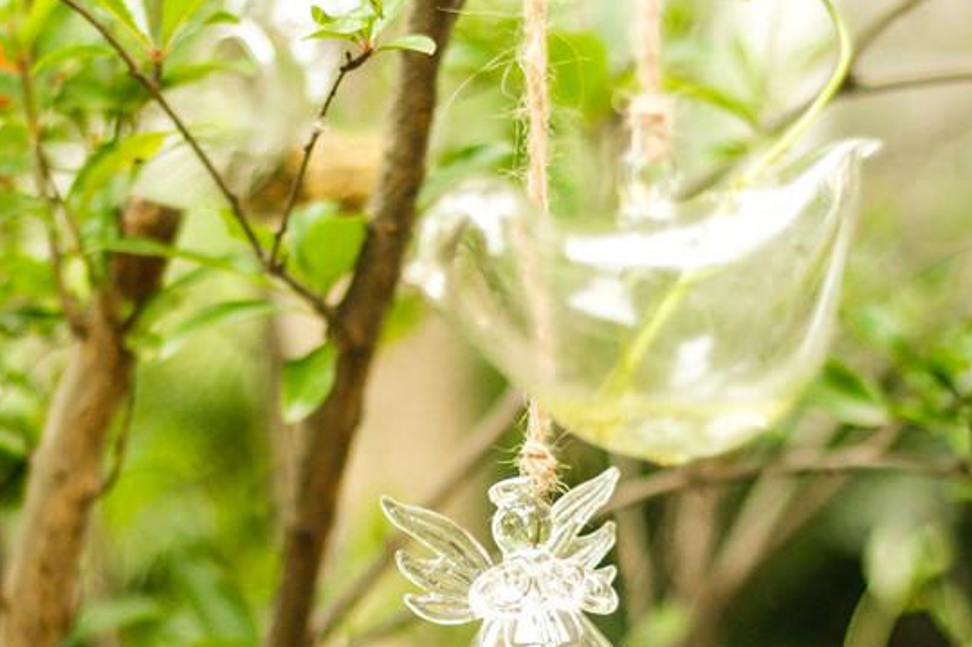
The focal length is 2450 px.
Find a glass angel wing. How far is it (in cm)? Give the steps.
Location: (523, 561)
Edge pixels: (399, 570), (610, 546)
Span in the image = √((610 - 399)² + (570 - 546)²) = 212 px
Physical span ≈ 6.3 cm
Distance = focal length × physical span / span in the image = 2450 × 6.3 / 212 = 72.8 cm
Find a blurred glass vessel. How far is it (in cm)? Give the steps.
Location: (650, 300)
Edge pixels: (440, 307), (837, 294)
Span in the image = √((837 - 440)² + (307 - 294)²) = 397 px
Physical span ≈ 11.2 cm
Distance = focal length × physical span / span in the image = 2450 × 11.2 / 397 = 69.1 cm
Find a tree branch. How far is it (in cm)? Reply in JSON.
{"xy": [38, 629], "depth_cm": 88.1}
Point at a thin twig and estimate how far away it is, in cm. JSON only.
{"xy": [963, 471], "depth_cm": 89.2}
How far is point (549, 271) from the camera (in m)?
0.687
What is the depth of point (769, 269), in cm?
68.7
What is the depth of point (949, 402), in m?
0.912
